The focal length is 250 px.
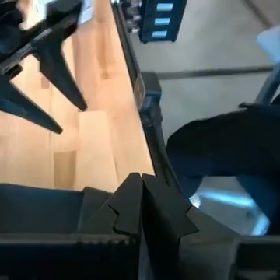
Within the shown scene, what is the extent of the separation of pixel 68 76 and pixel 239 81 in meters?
1.626

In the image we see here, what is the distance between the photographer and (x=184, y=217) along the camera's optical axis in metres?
0.068

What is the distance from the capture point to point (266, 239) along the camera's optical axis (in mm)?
36

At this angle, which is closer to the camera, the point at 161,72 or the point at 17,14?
the point at 17,14

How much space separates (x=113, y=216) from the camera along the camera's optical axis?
0.216 ft

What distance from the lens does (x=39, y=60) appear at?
0.225 meters

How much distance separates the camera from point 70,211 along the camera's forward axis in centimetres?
28.5

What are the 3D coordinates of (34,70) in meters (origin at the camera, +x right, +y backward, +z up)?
(-0.188, -0.433, 0.123)

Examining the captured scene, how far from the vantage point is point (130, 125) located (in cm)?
38.7

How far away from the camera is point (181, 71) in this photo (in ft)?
5.491

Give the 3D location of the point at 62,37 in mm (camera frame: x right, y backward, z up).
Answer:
(-71, -225, 93)

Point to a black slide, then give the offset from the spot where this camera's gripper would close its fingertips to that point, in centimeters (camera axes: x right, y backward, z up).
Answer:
[20, 209], offset (-13.2, -15.4, -5.6)

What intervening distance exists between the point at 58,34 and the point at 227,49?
1868mm

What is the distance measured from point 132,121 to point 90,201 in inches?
5.92

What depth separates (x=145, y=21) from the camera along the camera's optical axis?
0.738 metres

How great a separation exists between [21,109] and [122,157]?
169 millimetres

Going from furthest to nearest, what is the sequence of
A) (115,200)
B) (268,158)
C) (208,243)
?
(268,158), (115,200), (208,243)

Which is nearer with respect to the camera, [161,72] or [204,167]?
[204,167]
